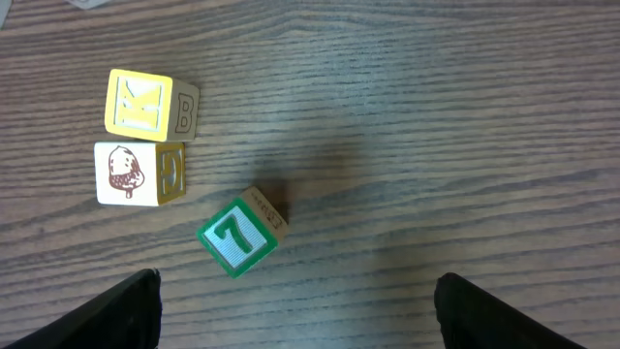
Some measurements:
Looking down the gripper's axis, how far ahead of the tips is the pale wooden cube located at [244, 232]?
1.9 inches
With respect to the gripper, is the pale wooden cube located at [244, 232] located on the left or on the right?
left
